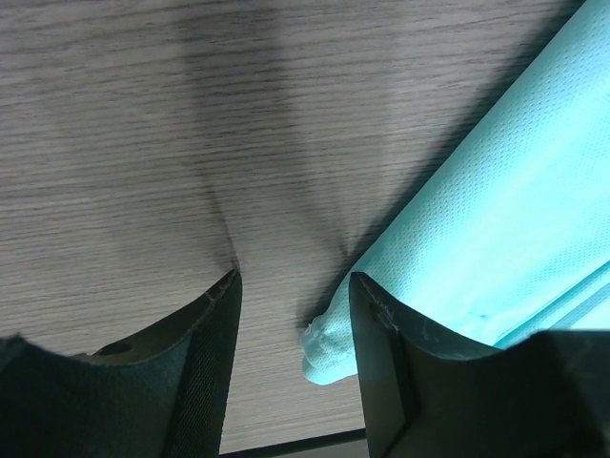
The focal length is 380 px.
depth of the spot at (76, 223): 0.122 m
the spot at (420, 265) depth value: 0.143 m
point-to-point distance the spot at (420, 265)–the spot at (247, 343): 0.091 m
the spot at (313, 240)-the spot at (394, 118) closer to camera: The spot at (394, 118)
distance between the spot at (76, 223) and the spot at (553, 155): 0.160 m
depth of the spot at (247, 343): 0.180 m
true distance the spot at (313, 240) to the spot at (394, 118): 0.053 m
